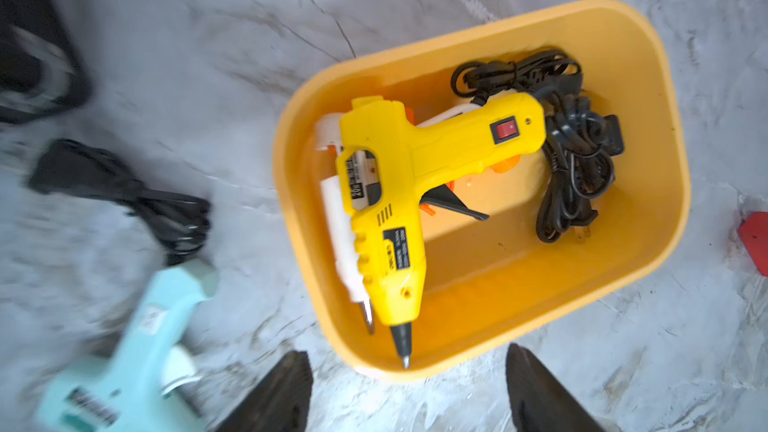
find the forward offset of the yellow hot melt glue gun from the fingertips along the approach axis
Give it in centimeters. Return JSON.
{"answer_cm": 8.1}
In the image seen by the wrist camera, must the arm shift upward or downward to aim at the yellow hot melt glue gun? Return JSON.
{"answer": "up"}
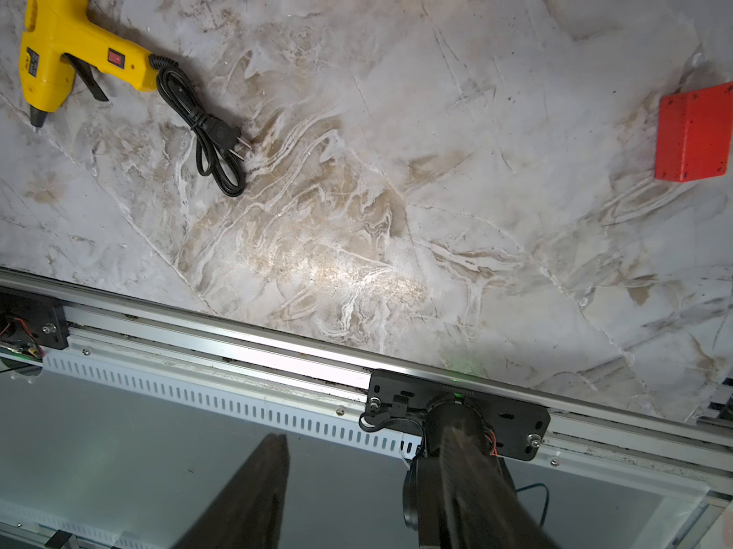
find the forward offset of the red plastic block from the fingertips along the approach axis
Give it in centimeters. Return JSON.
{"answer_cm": 17.6}
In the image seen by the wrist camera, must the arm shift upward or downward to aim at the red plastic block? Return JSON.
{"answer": "up"}
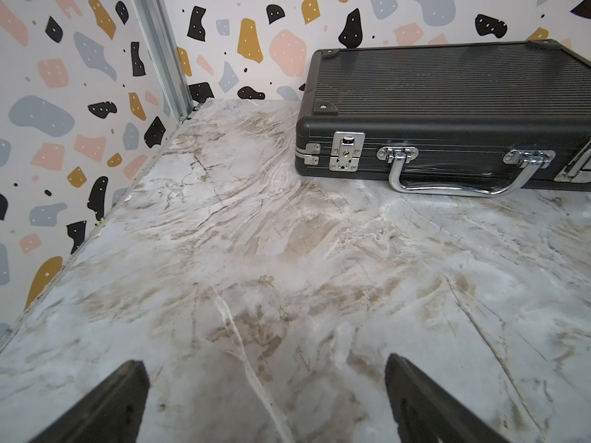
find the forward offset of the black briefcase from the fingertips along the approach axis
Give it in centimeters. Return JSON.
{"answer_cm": 16.5}
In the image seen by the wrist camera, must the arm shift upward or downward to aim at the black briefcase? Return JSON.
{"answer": "up"}
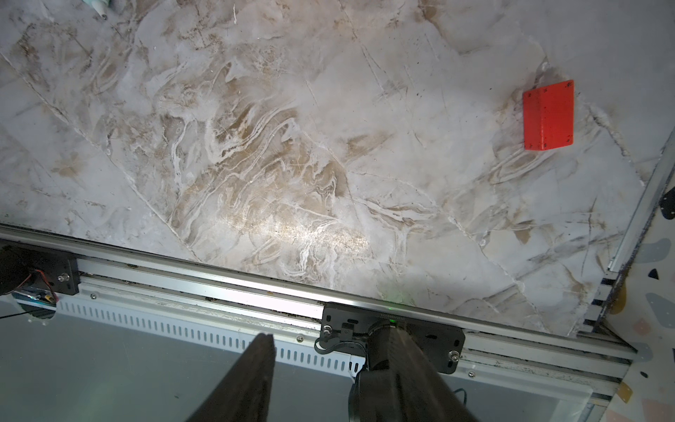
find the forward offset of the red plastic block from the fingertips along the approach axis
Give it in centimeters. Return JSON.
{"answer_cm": 19.0}
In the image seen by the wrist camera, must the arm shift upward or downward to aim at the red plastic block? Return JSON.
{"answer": "up"}
